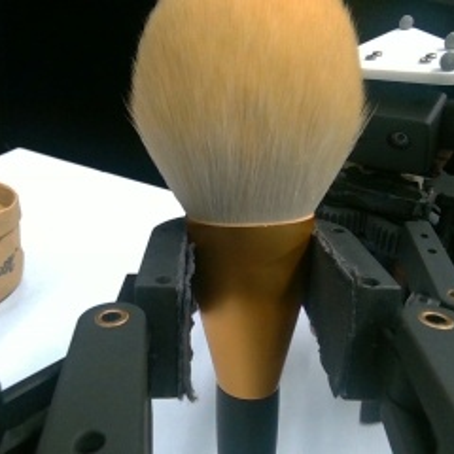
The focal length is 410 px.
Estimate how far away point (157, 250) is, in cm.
8.1
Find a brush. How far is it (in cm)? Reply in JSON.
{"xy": [246, 103], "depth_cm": 6.7}
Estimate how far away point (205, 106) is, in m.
0.068
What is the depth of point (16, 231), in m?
0.306
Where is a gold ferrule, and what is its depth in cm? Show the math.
Position in the image: (248, 279)
Edge pixels: (201, 310), (300, 306)
Apparent size = √((300 - 201)² + (310 - 306)²) = 99 px
Real size ≈ 2.2 cm
Depth = focal length · real size / apparent size = 410 · 2.2 / 99 = 9.1 cm
